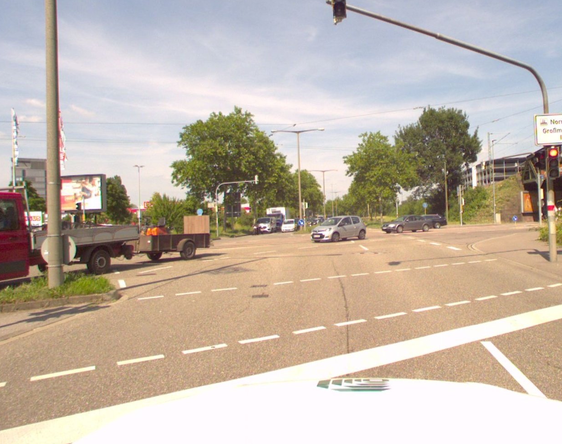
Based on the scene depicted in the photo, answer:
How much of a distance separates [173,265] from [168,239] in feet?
4.87

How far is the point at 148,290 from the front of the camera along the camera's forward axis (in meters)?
9.95

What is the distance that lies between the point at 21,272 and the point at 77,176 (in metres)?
26.9

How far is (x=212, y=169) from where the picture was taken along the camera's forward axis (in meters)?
47.8

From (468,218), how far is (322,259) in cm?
4524

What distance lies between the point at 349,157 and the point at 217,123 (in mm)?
19431

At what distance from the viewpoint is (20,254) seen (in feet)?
37.4

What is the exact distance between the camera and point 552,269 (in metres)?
10.0

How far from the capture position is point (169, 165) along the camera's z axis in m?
47.7

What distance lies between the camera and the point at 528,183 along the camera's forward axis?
54.3 m

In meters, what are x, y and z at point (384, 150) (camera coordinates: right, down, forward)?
(13.46, -9.07, 54.96)

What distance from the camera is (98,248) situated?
13.5 m

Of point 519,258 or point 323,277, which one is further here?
point 519,258

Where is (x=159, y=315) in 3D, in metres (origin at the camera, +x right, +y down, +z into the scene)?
(-1.80, 1.42, 7.22)

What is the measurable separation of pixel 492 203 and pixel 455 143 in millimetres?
10431

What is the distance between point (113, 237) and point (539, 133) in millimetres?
12506

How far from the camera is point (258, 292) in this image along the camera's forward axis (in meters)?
8.97

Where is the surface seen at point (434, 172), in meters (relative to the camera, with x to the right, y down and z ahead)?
(22.23, -7.03, 60.57)

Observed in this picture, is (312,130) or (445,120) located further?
(445,120)

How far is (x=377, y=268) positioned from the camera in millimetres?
11674

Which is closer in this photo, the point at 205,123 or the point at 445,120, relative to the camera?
the point at 205,123

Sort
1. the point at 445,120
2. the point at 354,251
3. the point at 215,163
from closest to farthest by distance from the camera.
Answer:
the point at 354,251, the point at 215,163, the point at 445,120

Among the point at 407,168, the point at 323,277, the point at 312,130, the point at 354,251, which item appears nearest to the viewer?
the point at 323,277
